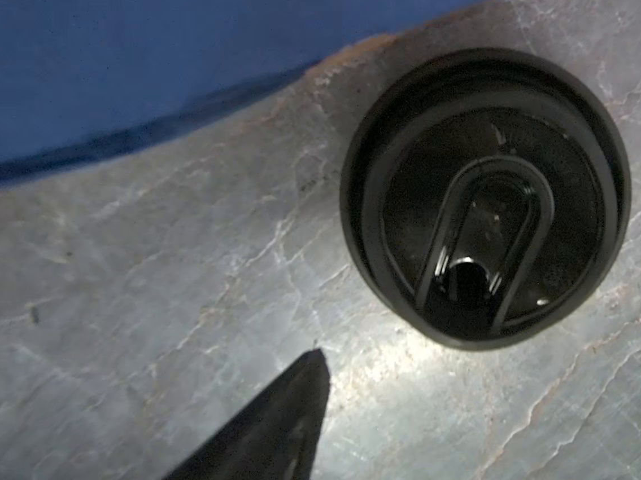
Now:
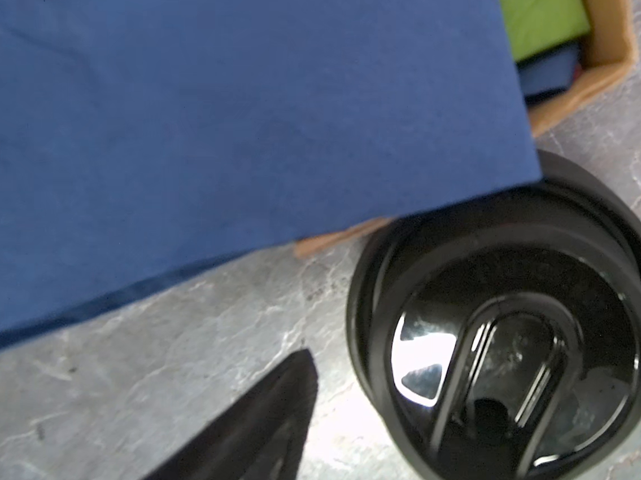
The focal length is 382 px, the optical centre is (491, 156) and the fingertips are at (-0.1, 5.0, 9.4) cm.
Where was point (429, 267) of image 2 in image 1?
[417, 130]
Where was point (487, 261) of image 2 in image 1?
[469, 124]
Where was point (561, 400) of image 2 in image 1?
[533, 260]
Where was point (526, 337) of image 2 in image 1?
[503, 202]
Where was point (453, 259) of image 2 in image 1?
[439, 122]
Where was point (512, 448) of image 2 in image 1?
[489, 308]
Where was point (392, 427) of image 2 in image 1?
[384, 281]
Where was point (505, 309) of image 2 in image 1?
[485, 170]
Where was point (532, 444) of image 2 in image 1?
[507, 298]
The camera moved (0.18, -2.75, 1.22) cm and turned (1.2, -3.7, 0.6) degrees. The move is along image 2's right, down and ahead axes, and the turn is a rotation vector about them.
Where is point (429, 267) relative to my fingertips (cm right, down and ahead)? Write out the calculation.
Same point in image 1: (417, 130)
Lens distortion: small
With the camera's turn undone = (417, 130) rotated by (-1.2, 3.7, -0.6) degrees = (442, 139)
Parallax in y = 139 − 267 = -128 px
Pixels from centre = 139 − 156 = -17 px
Depth = (focal length × move down − pixels from centre × move ahead) ÷ parallax = (382 × (-2.75) − (-17) × 1.22) ÷ (-128) = (-1050.5 − (-20.74)) ÷ (-128) = -1029.76 ÷ (-128) = 8.0 cm
Right of the camera = (x − centre x) × depth ÷ focal length = (429 − 491) × 8.0 ÷ 382 = -1.3 cm
Down from the camera = (y − centre y) × depth ÷ focal length = (267 − 156) × 8.0 ÷ 382 = 2.3 cm
From the fingertips = (right, down, depth) − fingertips = (-1.3, 2.3, 8.0) − (-0.1, 5.0, 9.4) = (-1.2, -2.7, -1.4) cm
Would the fingertips close on that exact spot? no
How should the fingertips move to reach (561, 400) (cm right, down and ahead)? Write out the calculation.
Same point in image 1: (533, 260)
Lens distortion: small
With the camera's turn undone = (533, 260) rotated by (-1.2, 3.7, -0.6) degrees = (560, 269)
Parallax in y = 269 − 400 = -131 px
Pixels from centre = 269 − 156 = 113 px
Depth = (focal length × move down − pixels from centre × move ahead) ÷ parallax = (382 × (-2.75) − 113 × 1.22) ÷ (-131) = (-1050.5 − 137.86) ÷ (-131) = -1188.36 ÷ (-131) = 9.1 cm
Right of the camera ≈ 1.7 cm
Down from the camera ≈ 5.5 cm
From the fingertips = (right, down, depth) − fingertips = (1.7, 5.5, 9.1) − (-0.1, 5.0, 9.4) = (1.8, 0.5, -0.3) cm
Would the fingertips close on that exact spot? yes
